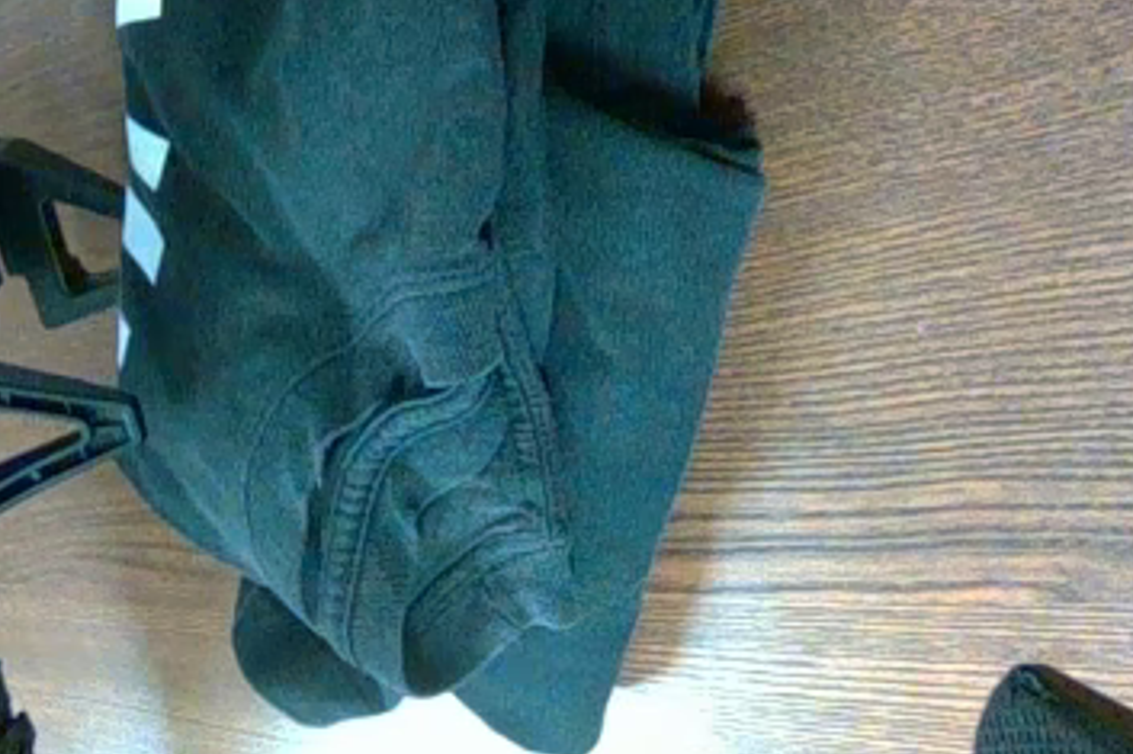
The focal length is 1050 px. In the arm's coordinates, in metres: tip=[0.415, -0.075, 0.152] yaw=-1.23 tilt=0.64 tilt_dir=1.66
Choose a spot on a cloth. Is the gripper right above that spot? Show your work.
Cloth: at (447, 194)
Where the gripper would land: (943, 328)
Gap right in the image ~ -0.093 m
Gap up in the image ~ 0.025 m
Image right, in the arm's axes = (cos(yaw), sin(yaw)) = (cos(-1.23), sin(-1.23)) = (0.334, -0.942)
Image up, in the arm's axes = (-sin(yaw), cos(yaw)) = (0.942, 0.334)
Move = gap right * image right + gap up * image up = -0.093 * (0.334, -0.942) + 0.025 * (0.942, 0.334) = (-0.008, 0.096) m
Goal = tip + move = (0.415, -0.075) + (-0.008, 0.096) = (0.407, 0.021) m
Length of the move = sqrt((-0.008)**2 + 0.096**2) = 0.096 m
Lined up (within 0.02 m)? 0.096 >= 0.02, so no
